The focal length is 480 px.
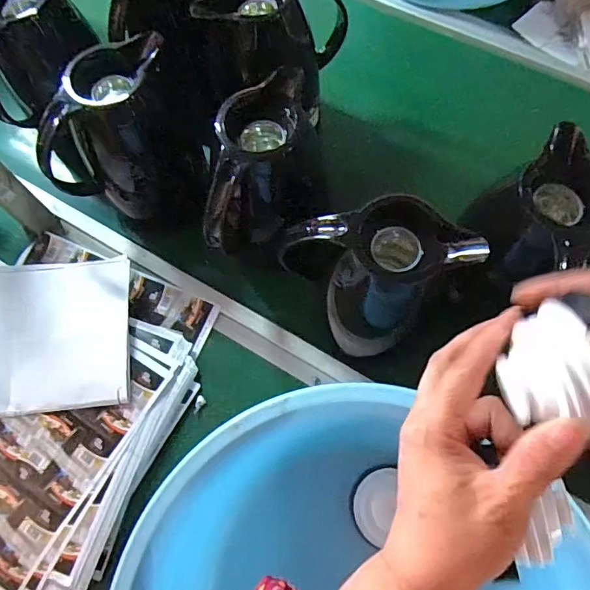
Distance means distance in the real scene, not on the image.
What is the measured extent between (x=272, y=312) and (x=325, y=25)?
32.2 cm

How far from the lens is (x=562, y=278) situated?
26.5cm

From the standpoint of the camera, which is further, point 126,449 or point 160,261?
point 160,261

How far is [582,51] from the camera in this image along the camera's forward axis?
0.671 metres

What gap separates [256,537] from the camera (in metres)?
0.493

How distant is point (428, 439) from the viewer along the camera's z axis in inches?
9.95

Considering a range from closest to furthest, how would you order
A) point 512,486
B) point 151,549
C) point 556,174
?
point 512,486 → point 151,549 → point 556,174

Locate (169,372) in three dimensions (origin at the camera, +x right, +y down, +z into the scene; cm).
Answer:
(-13.6, 8.5, 52.6)

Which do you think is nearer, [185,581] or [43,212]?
[185,581]

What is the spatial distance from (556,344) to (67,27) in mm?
589

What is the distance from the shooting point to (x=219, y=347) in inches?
21.91

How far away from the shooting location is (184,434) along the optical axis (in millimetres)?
524

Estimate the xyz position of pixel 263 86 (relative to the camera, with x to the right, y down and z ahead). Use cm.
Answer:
(-2.8, -18.4, 42.7)

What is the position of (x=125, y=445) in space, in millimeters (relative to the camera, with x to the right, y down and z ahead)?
(-175, 155, 499)

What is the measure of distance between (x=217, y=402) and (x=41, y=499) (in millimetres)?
195

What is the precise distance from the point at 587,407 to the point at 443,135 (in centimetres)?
53.2

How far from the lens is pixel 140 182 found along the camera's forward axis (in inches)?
20.93

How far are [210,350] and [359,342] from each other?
0.176 m

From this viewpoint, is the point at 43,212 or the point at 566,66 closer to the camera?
the point at 43,212

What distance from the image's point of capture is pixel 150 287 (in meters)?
0.581

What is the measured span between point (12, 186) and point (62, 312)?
0.483 feet

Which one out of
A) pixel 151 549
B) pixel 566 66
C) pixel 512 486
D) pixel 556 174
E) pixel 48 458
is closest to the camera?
pixel 512 486

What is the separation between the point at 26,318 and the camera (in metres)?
0.547
